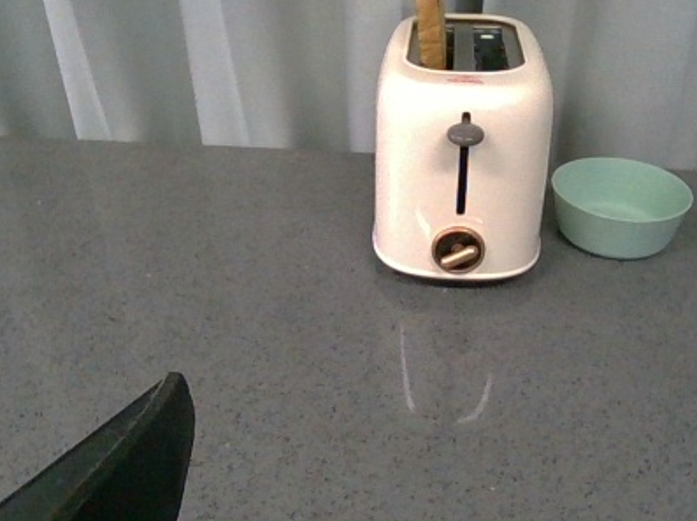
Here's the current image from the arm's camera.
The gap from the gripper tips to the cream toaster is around 37.4 cm.
